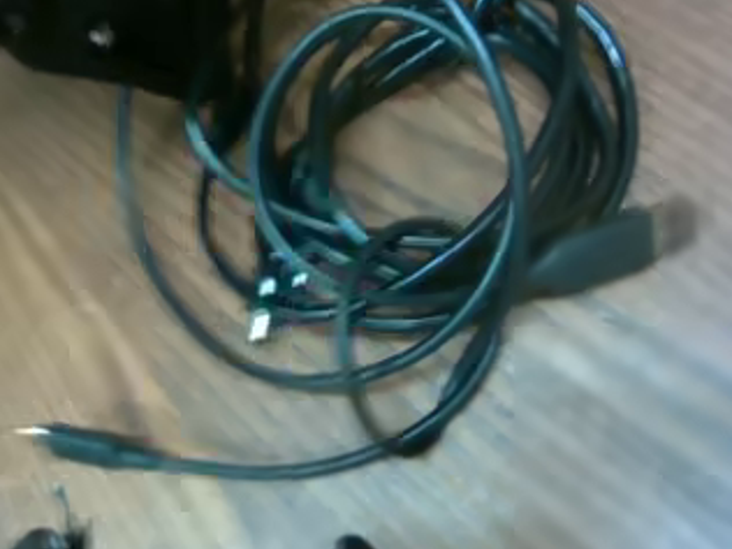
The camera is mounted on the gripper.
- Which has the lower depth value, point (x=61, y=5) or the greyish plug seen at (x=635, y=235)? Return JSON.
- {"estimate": "point (x=61, y=5)"}
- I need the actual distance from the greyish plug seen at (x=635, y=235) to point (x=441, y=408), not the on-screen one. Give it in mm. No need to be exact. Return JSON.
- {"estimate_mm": 65}
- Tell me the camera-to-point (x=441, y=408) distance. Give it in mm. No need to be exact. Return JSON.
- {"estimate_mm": 204}
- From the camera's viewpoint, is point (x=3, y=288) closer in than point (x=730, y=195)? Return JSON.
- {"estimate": false}
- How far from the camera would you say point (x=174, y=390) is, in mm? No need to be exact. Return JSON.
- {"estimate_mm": 226}
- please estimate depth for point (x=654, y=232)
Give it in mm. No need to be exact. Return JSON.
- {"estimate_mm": 207}
